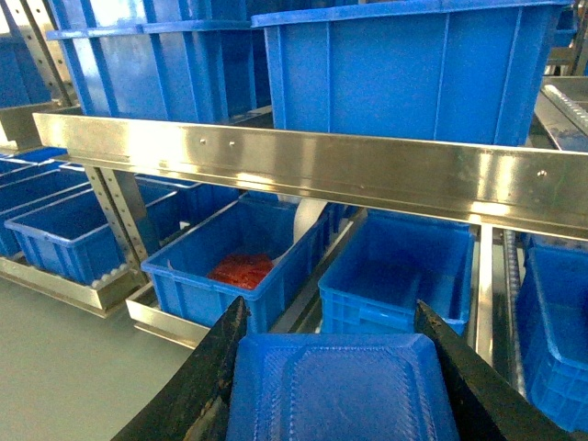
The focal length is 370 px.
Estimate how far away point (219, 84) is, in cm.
61.9
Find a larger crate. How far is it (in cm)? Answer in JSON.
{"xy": [552, 374], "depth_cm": 65.9}
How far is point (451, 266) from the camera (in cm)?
113.2
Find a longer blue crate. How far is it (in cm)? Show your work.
Position in the image: (421, 69)
Edge pixels: (269, 72), (542, 72)
Size in pixels = 542 - 269 = 273 px
Real size: about 32.4 cm
Depth = focal length * real size / size in pixels = 370 * 32.4 / 273 = 43.9 cm
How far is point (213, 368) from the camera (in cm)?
7.1
